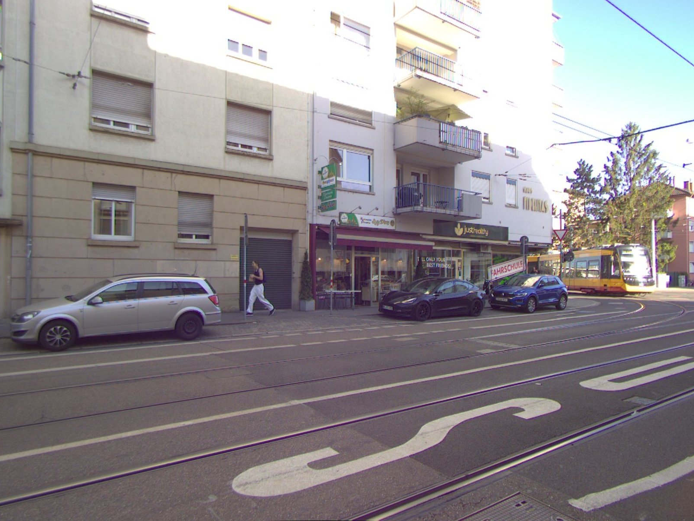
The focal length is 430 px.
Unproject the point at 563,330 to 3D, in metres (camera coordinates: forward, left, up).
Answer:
(10.82, -5.32, -1.67)

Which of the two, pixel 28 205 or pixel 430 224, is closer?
pixel 28 205

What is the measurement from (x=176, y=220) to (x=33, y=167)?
13.4 feet

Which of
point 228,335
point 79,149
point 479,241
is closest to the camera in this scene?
point 228,335

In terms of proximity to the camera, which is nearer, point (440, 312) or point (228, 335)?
point (228, 335)

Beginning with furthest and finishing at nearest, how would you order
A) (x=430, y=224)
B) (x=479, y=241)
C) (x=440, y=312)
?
(x=479, y=241) > (x=430, y=224) > (x=440, y=312)

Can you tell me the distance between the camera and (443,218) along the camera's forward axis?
21.4 m

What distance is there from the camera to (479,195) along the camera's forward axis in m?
20.6

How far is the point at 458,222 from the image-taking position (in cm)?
2200

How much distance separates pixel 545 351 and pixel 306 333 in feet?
17.1

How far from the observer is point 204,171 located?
14.2 metres

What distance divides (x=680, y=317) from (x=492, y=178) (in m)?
11.6

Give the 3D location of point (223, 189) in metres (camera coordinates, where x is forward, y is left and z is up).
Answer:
(14.61, 4.29, 2.35)

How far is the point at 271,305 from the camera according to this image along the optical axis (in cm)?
1448

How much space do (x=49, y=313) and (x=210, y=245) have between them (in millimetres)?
6274

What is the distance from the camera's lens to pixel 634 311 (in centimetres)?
1620

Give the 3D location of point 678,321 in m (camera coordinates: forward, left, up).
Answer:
(13.08, -9.72, -1.73)

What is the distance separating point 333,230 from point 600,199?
6470cm

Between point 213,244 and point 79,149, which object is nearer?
point 79,149

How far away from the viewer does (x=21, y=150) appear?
11.2 meters

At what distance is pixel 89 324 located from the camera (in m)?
8.82

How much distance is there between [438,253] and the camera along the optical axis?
26.4m

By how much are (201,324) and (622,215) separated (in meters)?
58.5
